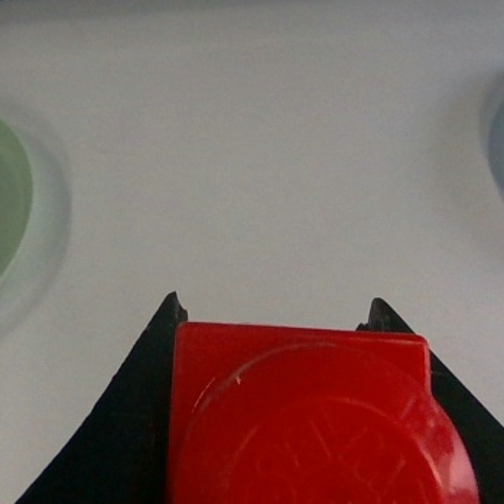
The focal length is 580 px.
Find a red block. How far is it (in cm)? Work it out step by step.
Position in the image: (312, 423)
Opposite edges: (169, 420), (451, 420)
Apparent span = 451 - 169 = 282 px
Physical span ≈ 3.1 cm
Depth = focal length * physical span / apparent span = 580 * 3.1 / 282 = 6.4 cm
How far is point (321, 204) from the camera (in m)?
0.369
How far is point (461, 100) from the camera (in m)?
0.411
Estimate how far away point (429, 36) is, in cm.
44.3
